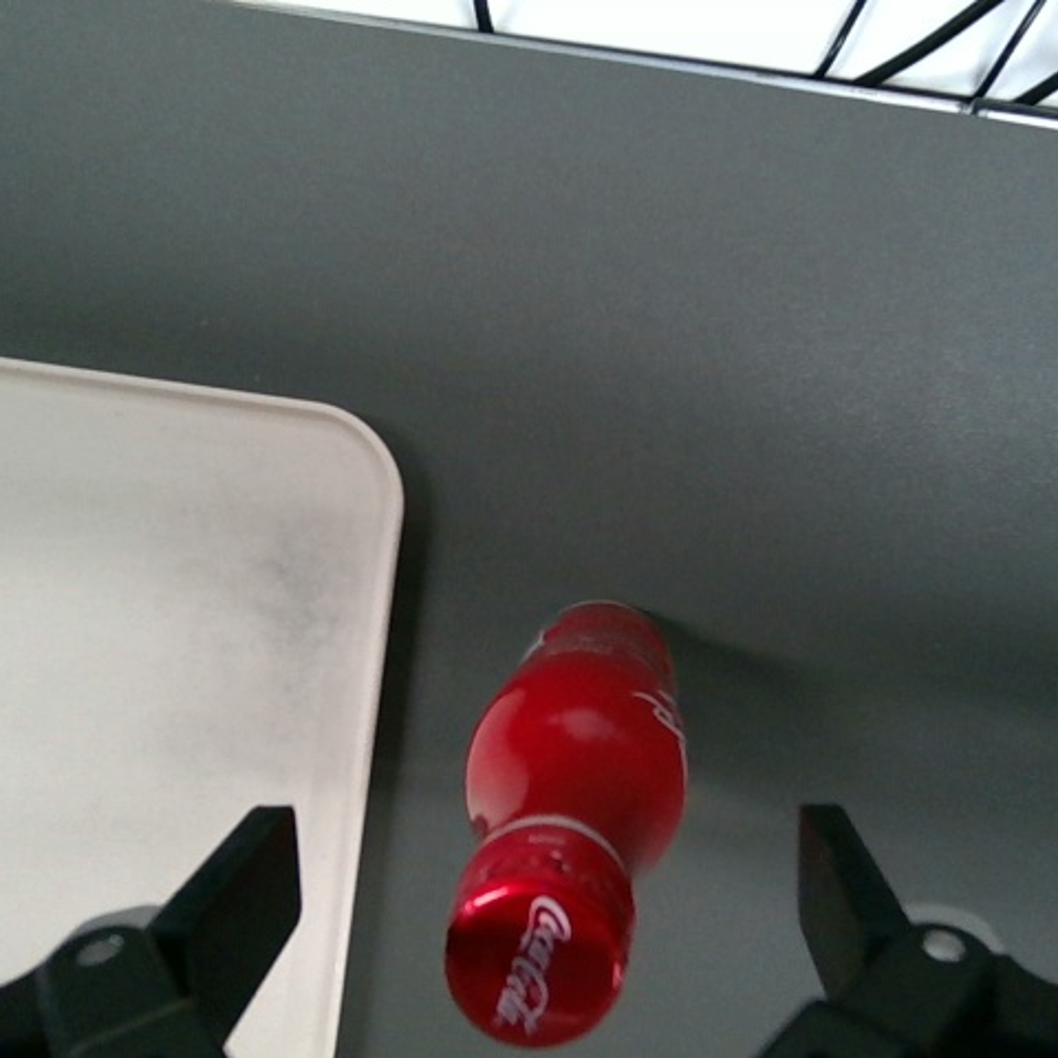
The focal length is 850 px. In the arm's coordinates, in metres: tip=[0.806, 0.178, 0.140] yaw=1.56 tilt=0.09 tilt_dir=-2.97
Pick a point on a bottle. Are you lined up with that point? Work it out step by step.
Bottle: at (574, 772)
Going straight down, the gripper lands at: (539, 821)
Offset right in the image: about 0.007 m
Offset up in the image: about 0.007 m
Image right, in the arm's axes = (cos(yaw), sin(yaw)) = (cos(1.56), sin(1.56)) = (0.011, 1.000)
Image up, in the arm's axes = (-sin(yaw), cos(yaw)) = (-1.000, 0.011)
Move = offset right * image right + offset up * image up = 0.007 * (0.011, 1.000) + 0.007 * (-1.000, 0.011) = (-0.007, 0.007) m
Target = tip + move = (0.806, 0.178) + (-0.007, 0.007) = (0.799, 0.185) m
Distance to move = sqrt((-0.007)^2 + 0.007^2) = 0.010 m
Lined up (within 0.02 m)? 0.010 < 0.02, so yes
